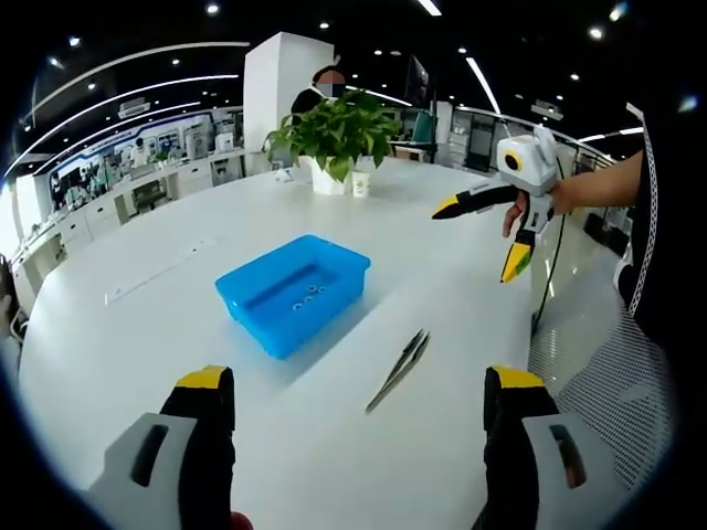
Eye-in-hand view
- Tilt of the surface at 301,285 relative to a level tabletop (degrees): 1°
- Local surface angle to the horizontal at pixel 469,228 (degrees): 0°
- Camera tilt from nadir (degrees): 57°
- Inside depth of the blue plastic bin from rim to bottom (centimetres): 5.1 cm
